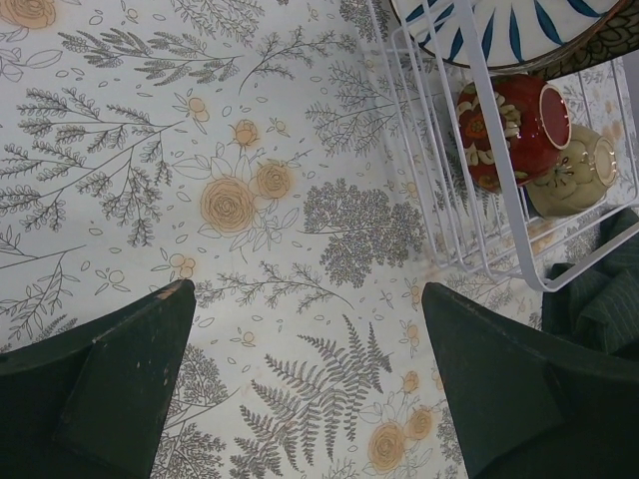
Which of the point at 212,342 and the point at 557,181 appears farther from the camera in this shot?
the point at 557,181

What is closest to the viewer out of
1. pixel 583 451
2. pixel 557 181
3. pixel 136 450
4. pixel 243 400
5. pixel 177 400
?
pixel 583 451

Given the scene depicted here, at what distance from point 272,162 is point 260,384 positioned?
0.529 feet

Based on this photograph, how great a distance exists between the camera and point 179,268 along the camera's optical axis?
0.253 m

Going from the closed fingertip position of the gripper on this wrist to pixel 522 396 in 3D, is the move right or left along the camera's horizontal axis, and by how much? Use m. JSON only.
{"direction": "right", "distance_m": 0.045}

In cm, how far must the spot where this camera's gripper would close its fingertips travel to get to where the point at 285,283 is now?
14.3

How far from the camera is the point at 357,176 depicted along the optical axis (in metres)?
0.335

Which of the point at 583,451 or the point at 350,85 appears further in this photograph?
the point at 350,85

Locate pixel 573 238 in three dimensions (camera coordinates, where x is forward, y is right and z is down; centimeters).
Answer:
(51.0, 34.5, -0.7)

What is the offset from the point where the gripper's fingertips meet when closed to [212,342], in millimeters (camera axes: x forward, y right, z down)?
(110, -65, 48)

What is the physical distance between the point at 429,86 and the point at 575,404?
384mm

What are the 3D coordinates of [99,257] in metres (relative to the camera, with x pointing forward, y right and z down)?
(0.230, -0.126, 0.009)

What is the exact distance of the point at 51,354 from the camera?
7.8 cm

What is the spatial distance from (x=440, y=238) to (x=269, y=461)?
0.806ft

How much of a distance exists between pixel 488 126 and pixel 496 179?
12.4 centimetres

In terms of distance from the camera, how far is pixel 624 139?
617mm

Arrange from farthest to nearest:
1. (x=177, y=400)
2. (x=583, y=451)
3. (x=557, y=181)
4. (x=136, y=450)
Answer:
(x=557, y=181) → (x=177, y=400) → (x=136, y=450) → (x=583, y=451)

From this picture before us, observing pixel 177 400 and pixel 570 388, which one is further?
pixel 177 400

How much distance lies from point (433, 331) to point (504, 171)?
163 millimetres

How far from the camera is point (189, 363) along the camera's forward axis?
25.1 cm

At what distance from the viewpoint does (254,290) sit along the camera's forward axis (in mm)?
278

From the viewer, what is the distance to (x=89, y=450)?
81 millimetres

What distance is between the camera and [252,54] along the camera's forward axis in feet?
0.960

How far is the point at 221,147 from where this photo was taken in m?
0.274

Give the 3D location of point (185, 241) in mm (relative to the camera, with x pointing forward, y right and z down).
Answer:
(256, -83, -1)

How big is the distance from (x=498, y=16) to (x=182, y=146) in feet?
0.928

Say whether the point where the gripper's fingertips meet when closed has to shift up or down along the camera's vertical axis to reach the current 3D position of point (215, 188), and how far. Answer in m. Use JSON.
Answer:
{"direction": "up", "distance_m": 0.056}
